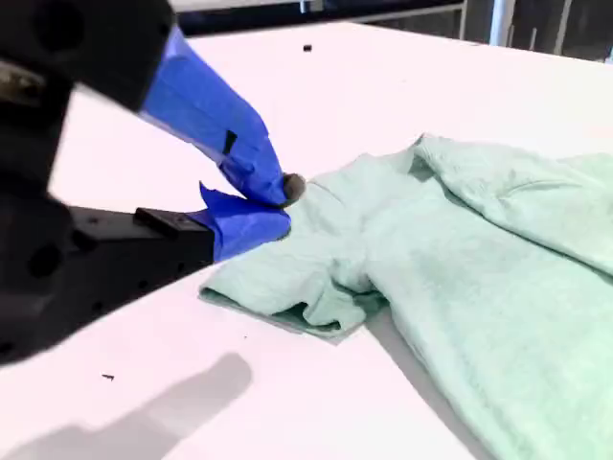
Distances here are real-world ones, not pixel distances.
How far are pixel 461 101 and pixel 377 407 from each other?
261 mm

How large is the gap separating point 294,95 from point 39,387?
29.9 centimetres

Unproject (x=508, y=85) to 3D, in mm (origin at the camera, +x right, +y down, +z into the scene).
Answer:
(164, -124, 310)

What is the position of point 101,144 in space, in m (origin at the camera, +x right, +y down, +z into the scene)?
(-0.165, -0.072, 0.296)

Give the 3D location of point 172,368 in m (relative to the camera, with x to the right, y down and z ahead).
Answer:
(-0.043, 0.042, 0.119)

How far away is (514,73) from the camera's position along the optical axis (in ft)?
1.101

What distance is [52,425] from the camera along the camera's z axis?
109mm

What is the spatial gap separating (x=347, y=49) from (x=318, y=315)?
461 millimetres

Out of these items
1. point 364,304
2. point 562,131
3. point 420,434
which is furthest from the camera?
point 562,131

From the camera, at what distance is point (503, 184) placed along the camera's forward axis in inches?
6.98

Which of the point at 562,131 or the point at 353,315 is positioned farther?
the point at 562,131

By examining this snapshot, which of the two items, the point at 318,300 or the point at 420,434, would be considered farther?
the point at 318,300

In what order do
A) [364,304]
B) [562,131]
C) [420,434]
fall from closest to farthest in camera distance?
[420,434], [364,304], [562,131]

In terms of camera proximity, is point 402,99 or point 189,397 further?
point 402,99

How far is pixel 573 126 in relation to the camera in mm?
233

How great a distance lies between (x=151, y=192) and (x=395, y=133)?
15.8 cm

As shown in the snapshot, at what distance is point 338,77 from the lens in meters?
0.387

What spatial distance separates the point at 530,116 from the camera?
9.89 inches

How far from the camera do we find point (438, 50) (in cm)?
44.3

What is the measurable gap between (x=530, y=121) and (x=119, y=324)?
263mm

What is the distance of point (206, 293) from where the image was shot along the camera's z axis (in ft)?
0.482

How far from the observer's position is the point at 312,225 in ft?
0.568

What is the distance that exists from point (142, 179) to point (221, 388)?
16.6 cm
